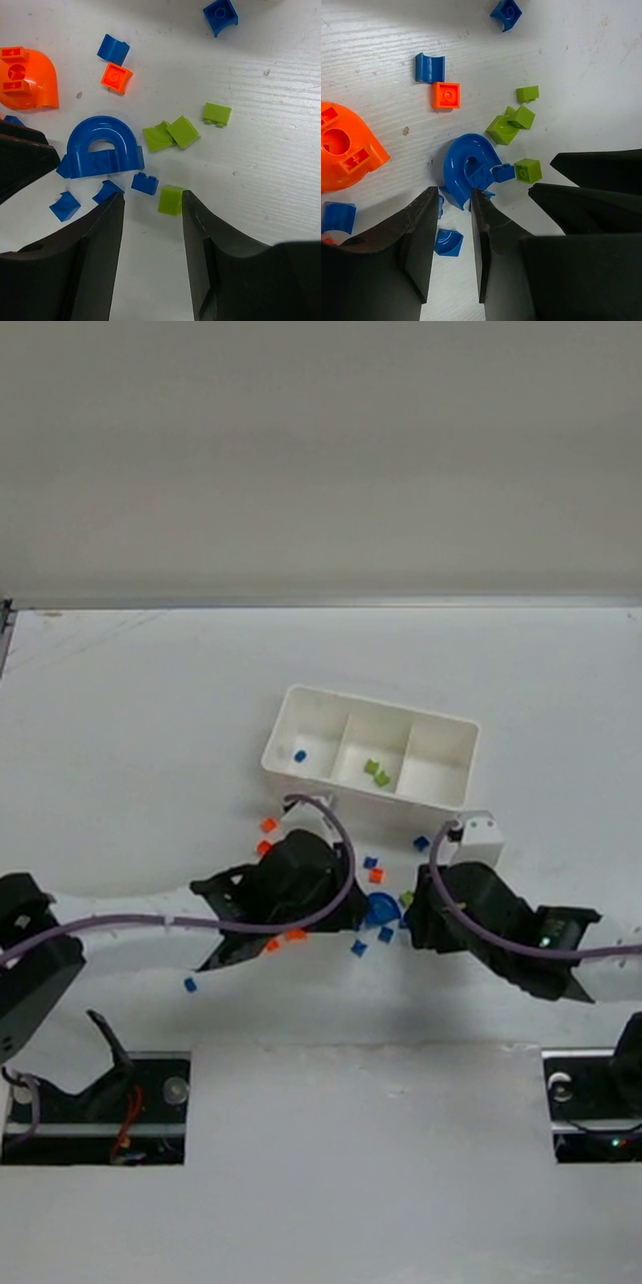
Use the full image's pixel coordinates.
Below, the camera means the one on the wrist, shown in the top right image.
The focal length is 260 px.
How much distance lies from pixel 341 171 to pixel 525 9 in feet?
0.578

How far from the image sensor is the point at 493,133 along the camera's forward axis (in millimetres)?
190

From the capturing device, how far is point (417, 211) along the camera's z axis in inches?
4.05

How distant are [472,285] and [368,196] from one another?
0.112 meters

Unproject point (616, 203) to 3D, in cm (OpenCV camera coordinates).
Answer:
(6.9, 2.2, 13.7)

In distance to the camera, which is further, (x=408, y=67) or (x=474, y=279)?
(x=474, y=279)

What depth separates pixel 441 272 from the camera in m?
0.189

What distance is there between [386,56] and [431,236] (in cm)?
10.6

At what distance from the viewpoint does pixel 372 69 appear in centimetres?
14.7

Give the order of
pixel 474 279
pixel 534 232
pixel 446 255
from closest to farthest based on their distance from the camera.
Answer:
1. pixel 446 255
2. pixel 474 279
3. pixel 534 232

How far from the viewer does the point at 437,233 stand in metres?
0.183

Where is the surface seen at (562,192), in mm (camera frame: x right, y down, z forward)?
(48, 19, 159)

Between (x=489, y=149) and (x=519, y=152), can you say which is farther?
(x=519, y=152)

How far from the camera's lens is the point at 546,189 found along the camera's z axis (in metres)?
0.167

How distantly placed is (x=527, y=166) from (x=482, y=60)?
85 millimetres

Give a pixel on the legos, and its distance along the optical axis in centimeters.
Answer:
(468, 166), 17.7 centimeters

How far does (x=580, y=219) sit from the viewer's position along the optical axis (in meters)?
0.158

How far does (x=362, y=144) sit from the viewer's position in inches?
5.31
